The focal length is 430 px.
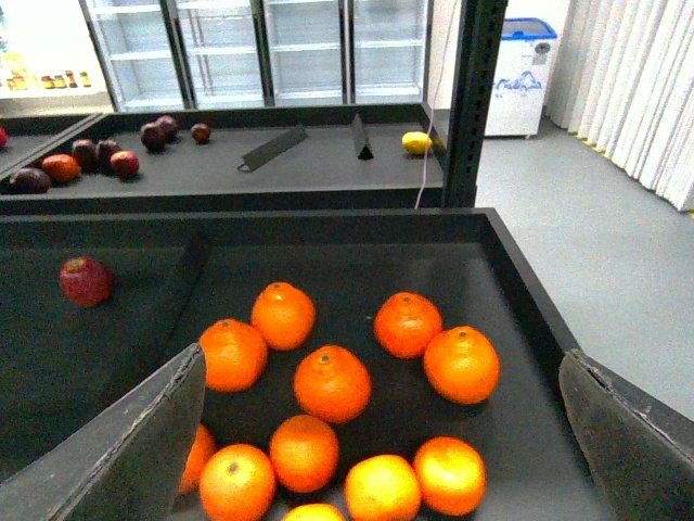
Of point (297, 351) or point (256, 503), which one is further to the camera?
point (297, 351)

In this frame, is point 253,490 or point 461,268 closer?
point 253,490

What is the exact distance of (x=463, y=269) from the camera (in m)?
0.83

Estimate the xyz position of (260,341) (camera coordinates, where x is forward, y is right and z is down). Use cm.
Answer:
(59.8, -12.0, 10.5)

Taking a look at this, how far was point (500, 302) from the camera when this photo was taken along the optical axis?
74.6 centimetres

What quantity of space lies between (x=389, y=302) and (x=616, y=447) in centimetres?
55.8

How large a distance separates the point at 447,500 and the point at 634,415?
0.40 meters

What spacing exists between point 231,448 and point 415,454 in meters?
0.21

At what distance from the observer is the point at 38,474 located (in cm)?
6.2

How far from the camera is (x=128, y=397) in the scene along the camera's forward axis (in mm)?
78

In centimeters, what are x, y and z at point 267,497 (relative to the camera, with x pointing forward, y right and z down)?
(43.2, -8.1, 23.3)

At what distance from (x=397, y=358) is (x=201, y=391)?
1.864 feet

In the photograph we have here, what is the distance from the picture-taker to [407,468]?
1.433 feet

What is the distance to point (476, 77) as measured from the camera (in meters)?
0.77

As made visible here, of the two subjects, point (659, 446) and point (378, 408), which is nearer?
point (659, 446)

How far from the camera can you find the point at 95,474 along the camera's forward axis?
0.06 meters

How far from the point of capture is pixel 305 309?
637mm

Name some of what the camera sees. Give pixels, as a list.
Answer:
- lemon (415, 142)
